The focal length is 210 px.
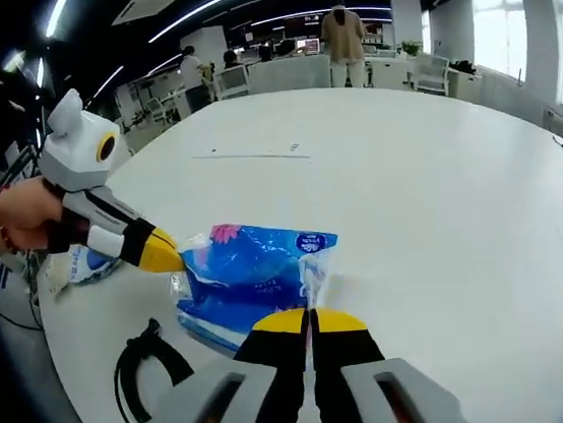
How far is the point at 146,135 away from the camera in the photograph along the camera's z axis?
3.923m

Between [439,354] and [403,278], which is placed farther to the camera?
[403,278]

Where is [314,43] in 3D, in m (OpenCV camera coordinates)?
(0.408, -2.503, 2.429)

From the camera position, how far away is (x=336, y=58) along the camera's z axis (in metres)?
1.955

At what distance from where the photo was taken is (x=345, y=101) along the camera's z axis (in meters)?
0.592

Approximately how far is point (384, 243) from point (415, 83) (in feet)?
10.042

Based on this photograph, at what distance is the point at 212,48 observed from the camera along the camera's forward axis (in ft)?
12.071

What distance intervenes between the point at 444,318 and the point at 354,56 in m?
2.631

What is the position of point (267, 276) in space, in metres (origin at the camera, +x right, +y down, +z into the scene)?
(-0.010, 0.046, 0.149)

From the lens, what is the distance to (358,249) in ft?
0.665

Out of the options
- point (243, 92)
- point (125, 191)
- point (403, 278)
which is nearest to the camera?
point (403, 278)

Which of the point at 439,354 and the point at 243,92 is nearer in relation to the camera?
the point at 439,354

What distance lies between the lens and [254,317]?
0.138m

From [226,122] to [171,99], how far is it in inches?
169.10

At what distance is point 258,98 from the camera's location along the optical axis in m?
0.842

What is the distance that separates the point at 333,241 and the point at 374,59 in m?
2.946

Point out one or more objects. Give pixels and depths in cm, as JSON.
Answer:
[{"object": "person", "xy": [347, 41], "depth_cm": 176.1}]

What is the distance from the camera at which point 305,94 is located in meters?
0.748
